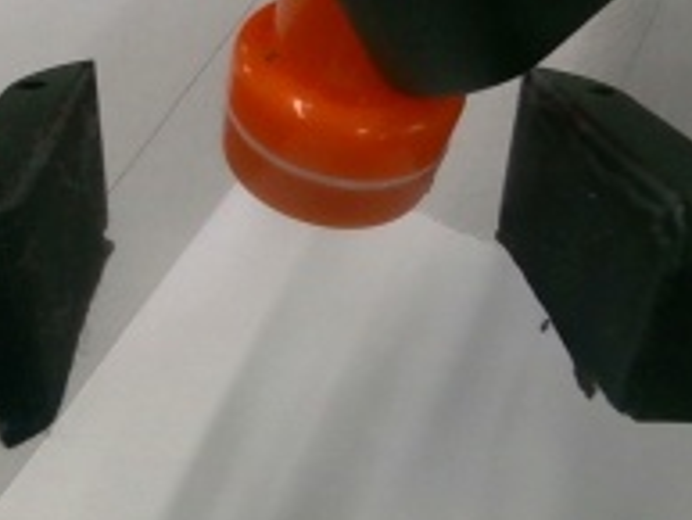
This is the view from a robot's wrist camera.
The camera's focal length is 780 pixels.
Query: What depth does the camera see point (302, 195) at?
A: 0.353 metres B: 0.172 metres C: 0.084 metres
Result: C
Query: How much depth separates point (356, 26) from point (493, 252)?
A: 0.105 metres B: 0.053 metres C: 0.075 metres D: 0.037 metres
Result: A
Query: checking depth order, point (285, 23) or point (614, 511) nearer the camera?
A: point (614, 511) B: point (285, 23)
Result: B
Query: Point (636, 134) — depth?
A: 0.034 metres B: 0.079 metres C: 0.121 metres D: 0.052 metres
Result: B
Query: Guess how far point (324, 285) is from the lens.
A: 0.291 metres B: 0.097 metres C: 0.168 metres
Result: C
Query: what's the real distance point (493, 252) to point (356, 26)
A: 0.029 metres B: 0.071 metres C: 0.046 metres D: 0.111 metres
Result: D
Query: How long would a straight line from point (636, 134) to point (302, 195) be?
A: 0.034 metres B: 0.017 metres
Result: A
